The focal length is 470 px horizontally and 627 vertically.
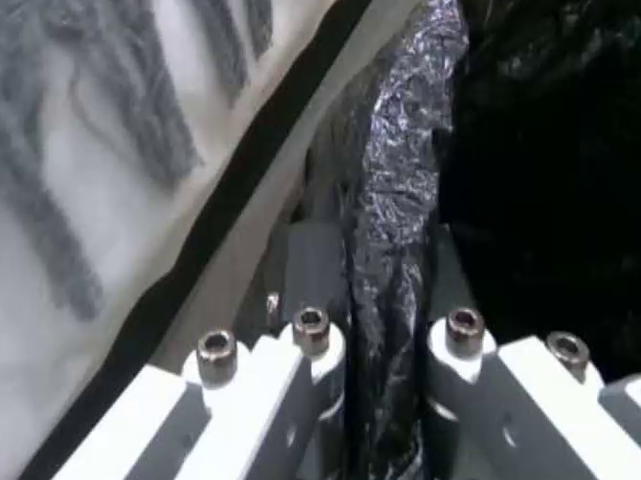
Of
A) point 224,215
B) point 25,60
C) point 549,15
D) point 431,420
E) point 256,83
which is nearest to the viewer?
point 431,420

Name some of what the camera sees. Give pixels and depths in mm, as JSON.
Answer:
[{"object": "trash bin", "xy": [608, 154], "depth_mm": 188}]

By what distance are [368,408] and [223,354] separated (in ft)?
0.098

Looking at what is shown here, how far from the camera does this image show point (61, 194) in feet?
0.714

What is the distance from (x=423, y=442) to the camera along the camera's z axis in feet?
0.314

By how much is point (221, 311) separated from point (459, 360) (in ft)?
1.312

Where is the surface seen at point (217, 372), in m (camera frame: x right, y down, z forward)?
(-0.019, 0.018, 0.087)

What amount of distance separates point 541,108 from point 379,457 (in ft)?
0.429

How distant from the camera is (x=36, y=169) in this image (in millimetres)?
205

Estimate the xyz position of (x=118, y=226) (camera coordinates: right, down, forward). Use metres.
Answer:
(-0.107, -0.006, 0.248)

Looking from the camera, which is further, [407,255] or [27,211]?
[27,211]

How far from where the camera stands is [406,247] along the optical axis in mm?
101

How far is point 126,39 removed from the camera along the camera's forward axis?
236 millimetres

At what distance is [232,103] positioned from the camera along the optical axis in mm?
302

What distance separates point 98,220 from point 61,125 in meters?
0.039

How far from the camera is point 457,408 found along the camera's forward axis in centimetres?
8.8

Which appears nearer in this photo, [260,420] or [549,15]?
[260,420]

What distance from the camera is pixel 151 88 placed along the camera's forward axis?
0.813ft
